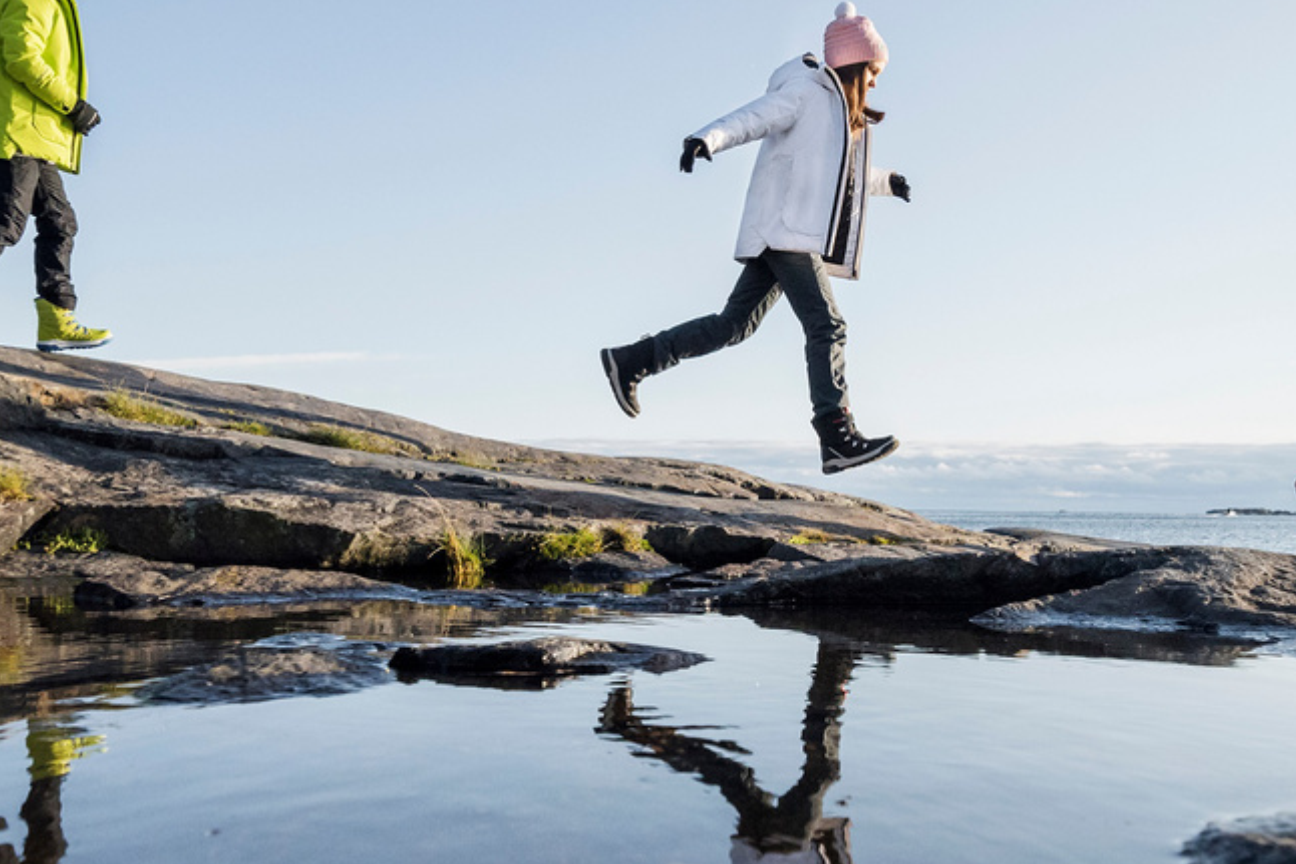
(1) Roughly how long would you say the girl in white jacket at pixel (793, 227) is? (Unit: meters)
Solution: around 1.34 metres
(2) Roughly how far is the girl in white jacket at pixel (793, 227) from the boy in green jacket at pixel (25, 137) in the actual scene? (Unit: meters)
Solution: around 2.43 metres
